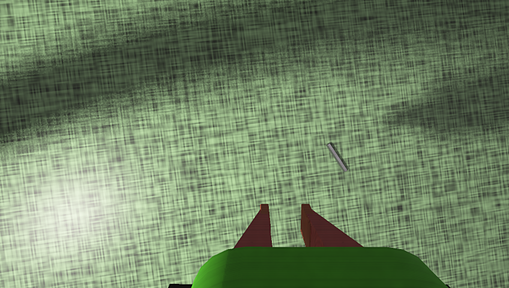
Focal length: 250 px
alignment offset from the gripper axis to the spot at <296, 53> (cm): 4 right; 13 up
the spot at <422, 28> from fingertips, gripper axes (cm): 23 right; 17 up; 26 forward
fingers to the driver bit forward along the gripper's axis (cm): 21
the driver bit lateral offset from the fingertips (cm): 9 right
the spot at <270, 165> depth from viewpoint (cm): 35
